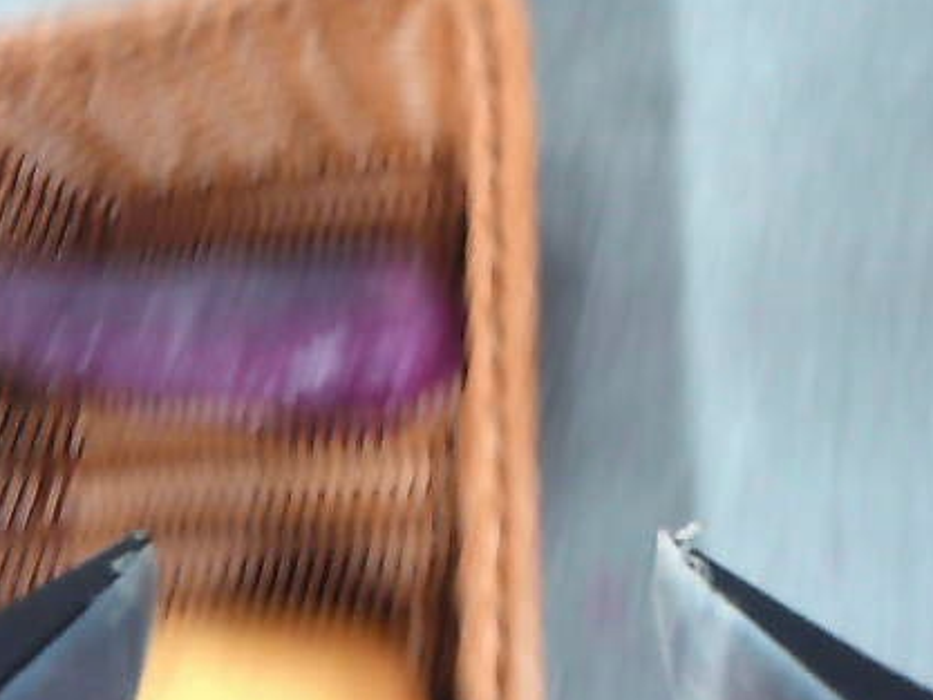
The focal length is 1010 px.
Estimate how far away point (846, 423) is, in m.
0.241
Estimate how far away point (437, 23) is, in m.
0.237
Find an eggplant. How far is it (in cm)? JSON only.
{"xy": [289, 336], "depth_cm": 21.7}
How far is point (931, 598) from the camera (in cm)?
22.9
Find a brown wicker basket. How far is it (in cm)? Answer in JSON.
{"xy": [325, 99], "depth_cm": 27.2}
